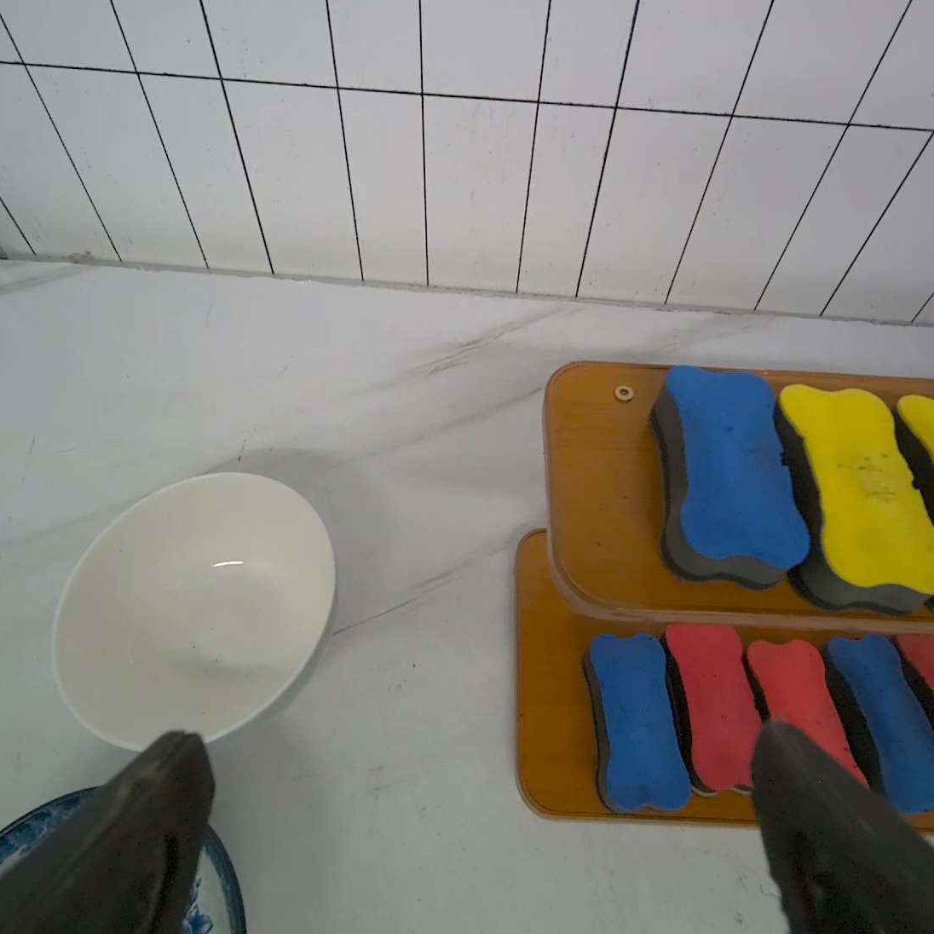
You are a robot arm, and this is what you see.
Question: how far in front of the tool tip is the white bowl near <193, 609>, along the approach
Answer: 166 mm ahead.

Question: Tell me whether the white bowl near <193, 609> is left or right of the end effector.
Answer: From what I can see, left.

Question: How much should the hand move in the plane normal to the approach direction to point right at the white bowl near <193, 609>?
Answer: It's 142 mm to the left and 129 mm down.

